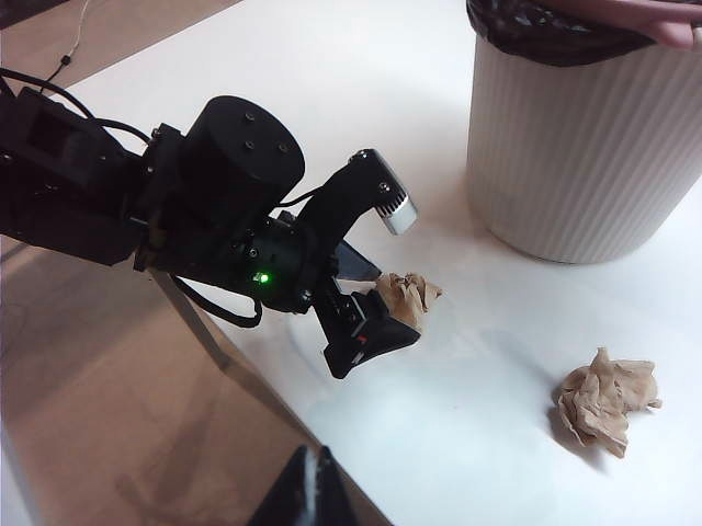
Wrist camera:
- Which of the spot at 343,202 and the spot at 123,391 is at the greater distance from the camera?
- the spot at 123,391
- Between the spot at 591,81 and the spot at 418,89, which is at greater depth?
- the spot at 418,89
- the spot at 45,113 further than 10 centimetres from cam
Yes or no?
- yes
- Less than 60 centimetres from the camera: is that where the spot at 301,344 is? Yes or no?
- yes
- What's the z-distance of the spot at 8,350 from the camera?
- approximately 132.6 centimetres
- Could you tell me how far apart the spot at 123,391 and the spot at 45,113 really are?
- approximately 114.3 centimetres
